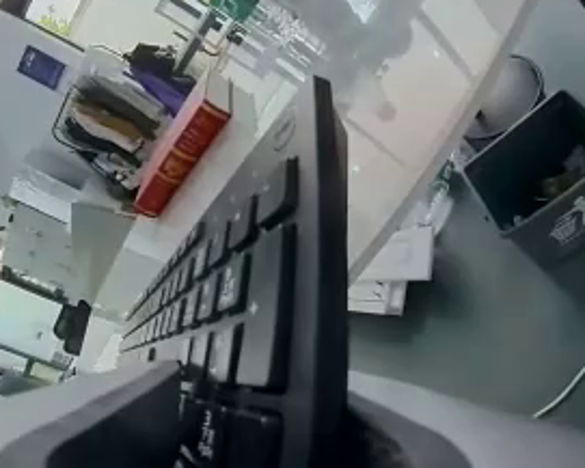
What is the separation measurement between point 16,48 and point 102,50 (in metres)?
0.931

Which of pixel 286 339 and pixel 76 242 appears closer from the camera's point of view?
pixel 286 339

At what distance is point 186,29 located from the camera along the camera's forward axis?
263.5 centimetres

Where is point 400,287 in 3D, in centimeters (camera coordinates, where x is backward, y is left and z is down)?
(-81.2, -26.9, 13.5)

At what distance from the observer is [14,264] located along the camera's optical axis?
270.0 cm

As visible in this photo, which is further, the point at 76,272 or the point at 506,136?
the point at 76,272

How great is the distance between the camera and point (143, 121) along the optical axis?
101.54 inches

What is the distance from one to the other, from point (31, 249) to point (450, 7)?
147.00 inches

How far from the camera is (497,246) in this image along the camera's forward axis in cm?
74.2

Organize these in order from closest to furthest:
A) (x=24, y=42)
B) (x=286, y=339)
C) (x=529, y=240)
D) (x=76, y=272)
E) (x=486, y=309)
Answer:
1. (x=286, y=339)
2. (x=529, y=240)
3. (x=486, y=309)
4. (x=24, y=42)
5. (x=76, y=272)

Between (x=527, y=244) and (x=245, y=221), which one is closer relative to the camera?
(x=245, y=221)

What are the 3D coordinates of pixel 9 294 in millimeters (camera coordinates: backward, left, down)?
(-3158, 3496, 857)

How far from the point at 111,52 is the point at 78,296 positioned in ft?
8.174

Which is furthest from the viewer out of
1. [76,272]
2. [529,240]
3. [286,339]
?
[76,272]

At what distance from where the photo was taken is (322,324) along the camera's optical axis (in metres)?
0.072

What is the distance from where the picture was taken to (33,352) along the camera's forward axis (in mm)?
3596

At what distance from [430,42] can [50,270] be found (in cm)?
377.8

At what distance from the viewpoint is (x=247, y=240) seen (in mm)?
100

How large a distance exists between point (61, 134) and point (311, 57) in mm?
3111

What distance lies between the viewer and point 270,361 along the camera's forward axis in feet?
0.241

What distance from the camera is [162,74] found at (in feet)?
7.965

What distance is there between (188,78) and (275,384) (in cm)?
304.0

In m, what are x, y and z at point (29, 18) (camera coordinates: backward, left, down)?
(-2.101, 2.482, -2.087)
